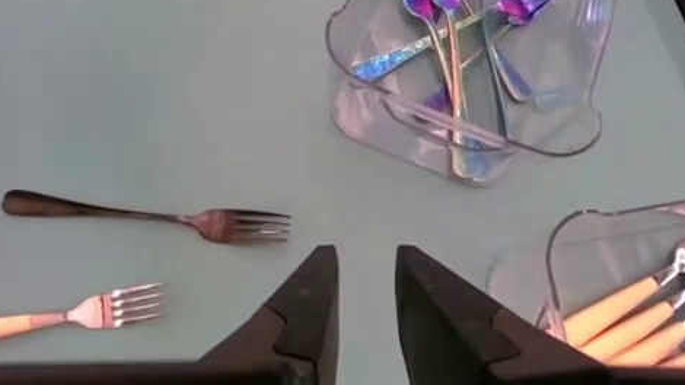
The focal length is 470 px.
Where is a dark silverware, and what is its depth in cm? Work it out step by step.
Pixel: (226, 225)
Opposite edges: (1, 206), (287, 231)
Apparent span = √((287 - 1)² + (231 - 206)²) = 287 px
Real span ≈ 20.6 cm
Depth = focal length · real span / apparent span = 470 · 20.6 / 287 = 33.7 cm
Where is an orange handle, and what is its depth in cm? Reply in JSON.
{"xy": [624, 334], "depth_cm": 32.2}
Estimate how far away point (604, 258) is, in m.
0.351
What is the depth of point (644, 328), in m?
0.324
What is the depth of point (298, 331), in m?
0.066
